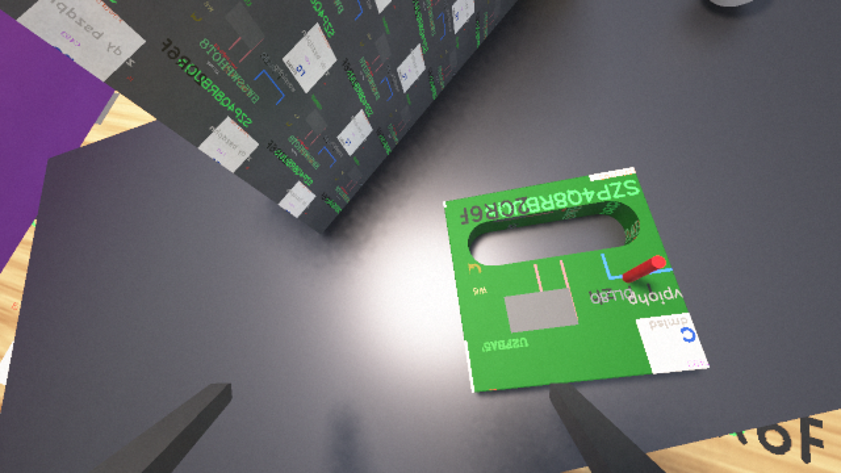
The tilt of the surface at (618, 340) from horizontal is 0°.
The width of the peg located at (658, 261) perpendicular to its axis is 0.5 centimetres.
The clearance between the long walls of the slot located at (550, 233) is 2.6 centimetres.
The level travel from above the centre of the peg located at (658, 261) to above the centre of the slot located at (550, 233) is 4.2 centimetres.
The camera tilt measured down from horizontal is 69°.
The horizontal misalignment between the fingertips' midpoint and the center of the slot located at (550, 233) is 10.1 centimetres.
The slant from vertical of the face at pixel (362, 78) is 0°.
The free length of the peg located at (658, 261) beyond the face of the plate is 3.2 centimetres.
